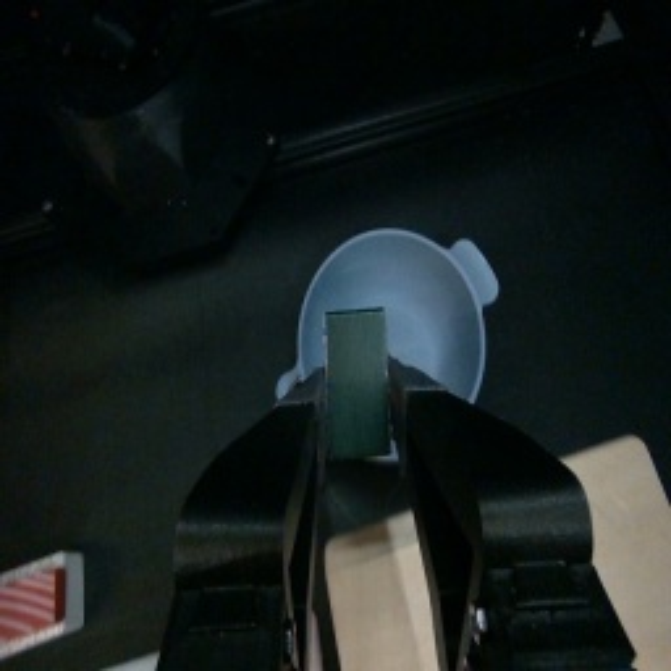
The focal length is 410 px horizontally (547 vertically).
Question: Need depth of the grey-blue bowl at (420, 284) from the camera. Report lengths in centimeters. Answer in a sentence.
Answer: The camera sees the grey-blue bowl at (420, 284) at a depth of 30.7 cm.

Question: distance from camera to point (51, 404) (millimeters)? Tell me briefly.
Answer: Measured from the camera, point (51, 404) is 316 mm away.

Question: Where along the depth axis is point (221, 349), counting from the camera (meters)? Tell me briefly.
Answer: Measured from the camera, point (221, 349) is 0.326 m away.

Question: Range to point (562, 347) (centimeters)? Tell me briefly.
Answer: In camera coordinates, point (562, 347) has a depth of 31.9 cm.

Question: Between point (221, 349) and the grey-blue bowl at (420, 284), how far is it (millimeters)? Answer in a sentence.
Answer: As the crow flies, the grey-blue bowl at (420, 284) to point (221, 349) is 159 mm.

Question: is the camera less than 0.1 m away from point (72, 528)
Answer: No

